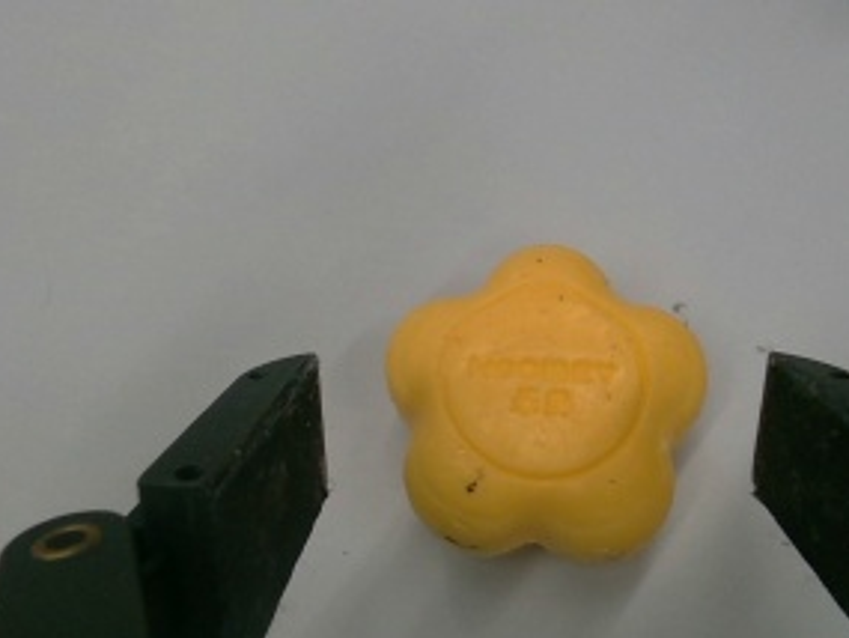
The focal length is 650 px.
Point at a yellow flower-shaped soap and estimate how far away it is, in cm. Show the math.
Pixel: (546, 374)
Opposite edges: (392, 391), (698, 410)
Apparent span = sqrt((698 - 392)^2 + (410 - 391)^2) = 307 px
Physical span ≈ 5.9 cm
Distance = focal length * physical span / apparent span = 650 * 5.9 / 307 = 12.5 cm
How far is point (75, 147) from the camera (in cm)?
19.7
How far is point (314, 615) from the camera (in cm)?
14.0
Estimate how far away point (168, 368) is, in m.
0.166
